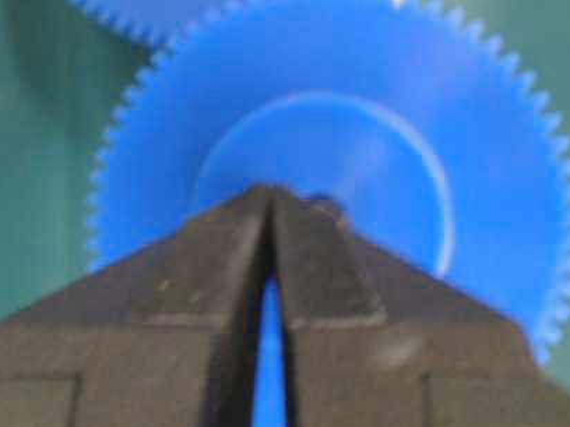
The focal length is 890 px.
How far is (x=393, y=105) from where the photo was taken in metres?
0.163

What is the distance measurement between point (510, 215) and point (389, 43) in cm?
3.9

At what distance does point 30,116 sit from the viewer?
25.7 cm

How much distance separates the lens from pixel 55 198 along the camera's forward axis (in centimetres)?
25.3

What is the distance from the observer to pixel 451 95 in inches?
5.89

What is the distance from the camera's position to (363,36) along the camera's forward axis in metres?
0.166

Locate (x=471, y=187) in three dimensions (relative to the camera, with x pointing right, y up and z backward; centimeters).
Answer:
(3.2, 0.4, -15.4)

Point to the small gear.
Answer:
(338, 163)

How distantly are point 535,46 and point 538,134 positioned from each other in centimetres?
10.5

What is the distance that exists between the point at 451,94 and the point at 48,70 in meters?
0.147

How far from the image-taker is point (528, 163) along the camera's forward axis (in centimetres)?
14.8

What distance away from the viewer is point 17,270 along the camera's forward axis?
25.2cm

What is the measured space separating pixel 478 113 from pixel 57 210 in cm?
14.3

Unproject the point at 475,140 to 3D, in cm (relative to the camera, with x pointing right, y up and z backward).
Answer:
(3.2, 1.2, -14.9)

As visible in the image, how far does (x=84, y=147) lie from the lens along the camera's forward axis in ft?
0.832
